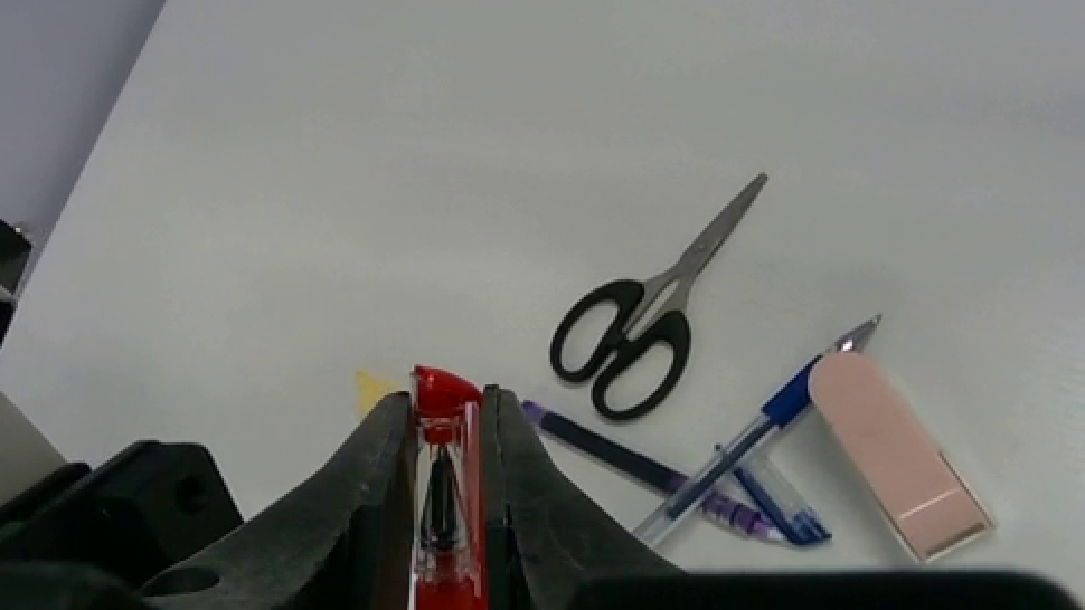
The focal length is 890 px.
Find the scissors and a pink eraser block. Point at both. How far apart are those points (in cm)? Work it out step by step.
Scissors: pixel (618, 349), depth ≈ 36.1 cm
Pink eraser block: pixel (920, 492), depth ≈ 25.4 cm
Offset in the image plane ≈ 8.0 cm
Depth offset = 36.1 − 25.4 = 10.7 cm
Total distance = √(offset in the image plane² + depth offset²) = √(8.0² + 10.7²) = 13.4 cm
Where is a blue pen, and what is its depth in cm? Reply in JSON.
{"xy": [781, 410], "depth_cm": 30.8}
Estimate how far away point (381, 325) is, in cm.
44.4
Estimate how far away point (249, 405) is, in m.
0.475
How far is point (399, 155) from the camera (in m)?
0.485
